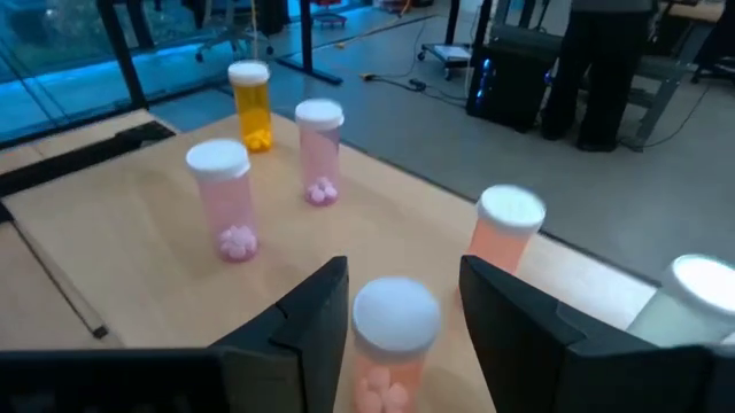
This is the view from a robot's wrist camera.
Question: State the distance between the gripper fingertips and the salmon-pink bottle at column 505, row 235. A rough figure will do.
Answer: Approximately 2 in

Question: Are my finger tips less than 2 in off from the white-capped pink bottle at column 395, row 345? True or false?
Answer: True

